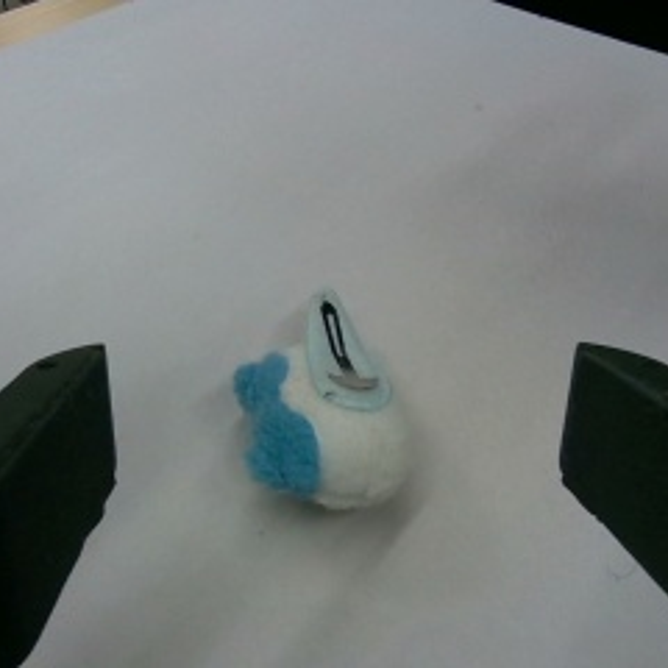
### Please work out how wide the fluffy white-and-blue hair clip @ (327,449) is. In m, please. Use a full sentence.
Edge to edge, the fluffy white-and-blue hair clip @ (327,449) spans 0.057 m.

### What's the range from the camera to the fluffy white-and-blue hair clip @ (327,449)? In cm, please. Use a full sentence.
In this image, the depth of the fluffy white-and-blue hair clip @ (327,449) is roughly 18.8 cm.

